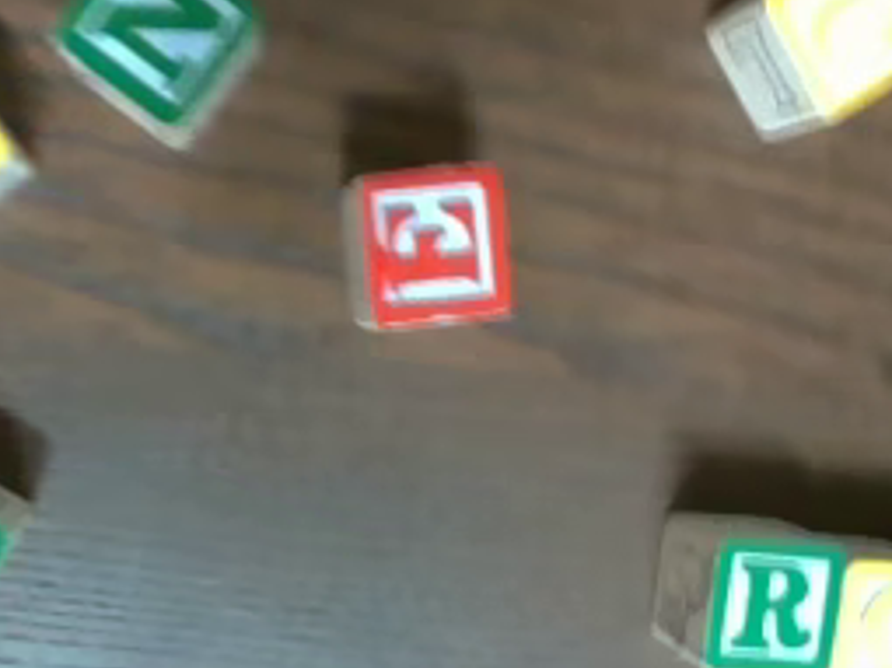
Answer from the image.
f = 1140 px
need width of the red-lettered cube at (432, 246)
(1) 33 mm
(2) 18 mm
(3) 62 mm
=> 1
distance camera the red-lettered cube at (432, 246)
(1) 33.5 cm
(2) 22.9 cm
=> 2
